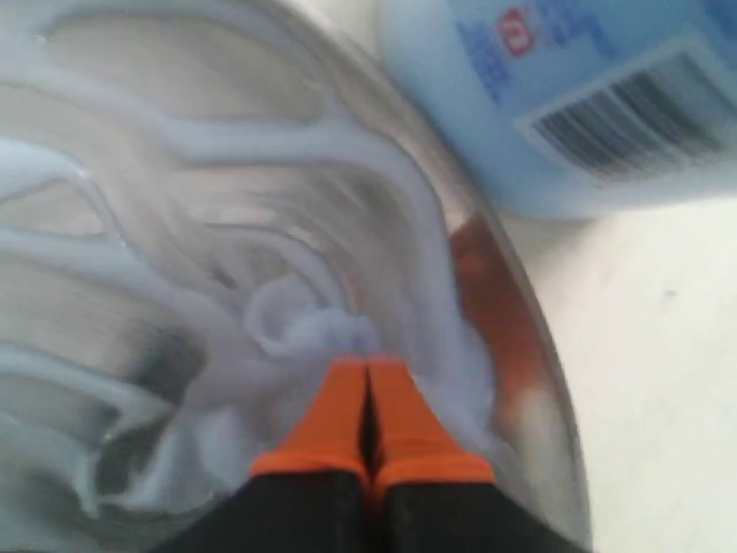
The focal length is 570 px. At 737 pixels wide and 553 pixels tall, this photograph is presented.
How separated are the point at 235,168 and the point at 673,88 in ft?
0.267

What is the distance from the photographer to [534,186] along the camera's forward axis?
4.47 inches

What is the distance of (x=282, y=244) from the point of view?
0.399ft

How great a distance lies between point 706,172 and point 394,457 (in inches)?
2.40

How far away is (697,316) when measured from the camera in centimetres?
15.4

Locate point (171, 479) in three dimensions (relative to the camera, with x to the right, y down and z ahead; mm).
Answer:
(-39, 46, 114)

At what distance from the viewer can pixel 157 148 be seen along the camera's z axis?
4.53 inches

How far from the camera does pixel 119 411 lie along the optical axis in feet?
0.368

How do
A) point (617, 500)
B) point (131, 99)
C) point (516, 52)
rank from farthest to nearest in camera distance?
1. point (617, 500)
2. point (131, 99)
3. point (516, 52)

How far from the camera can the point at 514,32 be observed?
0.276ft

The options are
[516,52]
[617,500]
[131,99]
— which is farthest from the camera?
[617,500]

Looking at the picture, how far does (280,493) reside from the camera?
69 mm

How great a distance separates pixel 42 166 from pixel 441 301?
0.086m

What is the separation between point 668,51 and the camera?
6.6 cm

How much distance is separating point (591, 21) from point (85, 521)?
4.76 inches

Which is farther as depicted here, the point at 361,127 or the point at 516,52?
the point at 361,127

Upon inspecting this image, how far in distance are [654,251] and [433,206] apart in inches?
2.62

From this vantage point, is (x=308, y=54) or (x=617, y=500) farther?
(x=617, y=500)

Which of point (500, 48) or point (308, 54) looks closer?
point (500, 48)

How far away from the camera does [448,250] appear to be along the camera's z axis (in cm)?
12.9

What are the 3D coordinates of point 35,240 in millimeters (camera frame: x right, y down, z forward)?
(-63, -2, 109)

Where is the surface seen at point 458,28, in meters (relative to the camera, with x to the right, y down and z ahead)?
(0.015, -0.037, 0.095)

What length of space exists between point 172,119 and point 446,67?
0.056 meters
